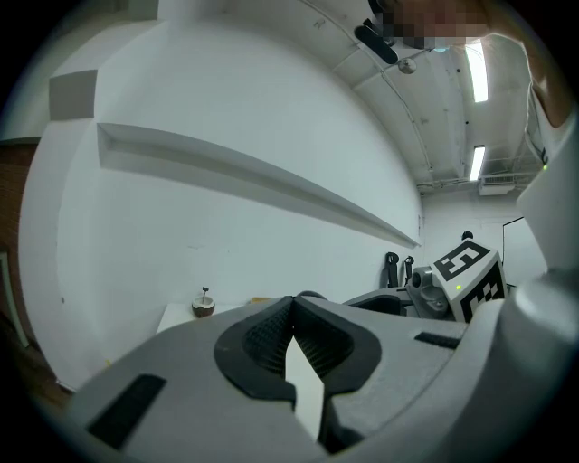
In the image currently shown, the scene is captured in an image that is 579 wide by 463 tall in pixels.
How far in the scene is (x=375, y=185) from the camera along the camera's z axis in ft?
4.05

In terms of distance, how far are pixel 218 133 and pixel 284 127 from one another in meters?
0.37

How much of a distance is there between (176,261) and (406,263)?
10.756ft

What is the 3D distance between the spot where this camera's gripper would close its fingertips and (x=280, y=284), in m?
0.76

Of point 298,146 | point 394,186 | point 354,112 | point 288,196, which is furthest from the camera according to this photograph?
point 394,186

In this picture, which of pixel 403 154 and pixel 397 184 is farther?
pixel 403 154

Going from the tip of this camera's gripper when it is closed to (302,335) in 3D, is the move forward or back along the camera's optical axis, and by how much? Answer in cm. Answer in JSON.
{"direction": "back", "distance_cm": 2.3}

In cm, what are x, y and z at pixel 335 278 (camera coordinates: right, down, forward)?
(37.4, 41.0, 108.9)

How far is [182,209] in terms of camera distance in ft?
1.78

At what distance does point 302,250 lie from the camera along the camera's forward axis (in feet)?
2.98

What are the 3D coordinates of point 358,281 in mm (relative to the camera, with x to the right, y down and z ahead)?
(712, 548, 1300)

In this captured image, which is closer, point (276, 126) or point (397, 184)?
point (276, 126)

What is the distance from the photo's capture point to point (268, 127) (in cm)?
60.8

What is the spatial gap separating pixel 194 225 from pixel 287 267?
1.885ft

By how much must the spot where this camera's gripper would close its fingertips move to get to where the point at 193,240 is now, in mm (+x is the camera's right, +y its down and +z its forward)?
(-473, 1, 460)

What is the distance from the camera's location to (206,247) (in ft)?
1.98

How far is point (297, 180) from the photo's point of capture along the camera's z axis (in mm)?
763

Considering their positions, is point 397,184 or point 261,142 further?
point 397,184

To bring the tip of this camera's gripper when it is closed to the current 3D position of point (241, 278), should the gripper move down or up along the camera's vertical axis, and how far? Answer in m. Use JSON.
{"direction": "down", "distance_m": 0.208}

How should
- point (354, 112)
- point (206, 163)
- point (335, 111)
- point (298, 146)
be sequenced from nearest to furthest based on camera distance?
point (206, 163)
point (298, 146)
point (335, 111)
point (354, 112)

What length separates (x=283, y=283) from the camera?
82.8cm

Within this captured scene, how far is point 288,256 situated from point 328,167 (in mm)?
638

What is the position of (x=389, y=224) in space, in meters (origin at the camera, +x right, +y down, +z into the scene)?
(1.183, -0.059, 1.435)

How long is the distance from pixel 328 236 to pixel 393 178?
1529 millimetres

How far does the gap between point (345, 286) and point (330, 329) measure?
4.267 feet

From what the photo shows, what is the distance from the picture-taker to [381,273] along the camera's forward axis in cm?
162.5

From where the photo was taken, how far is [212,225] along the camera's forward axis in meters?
0.62
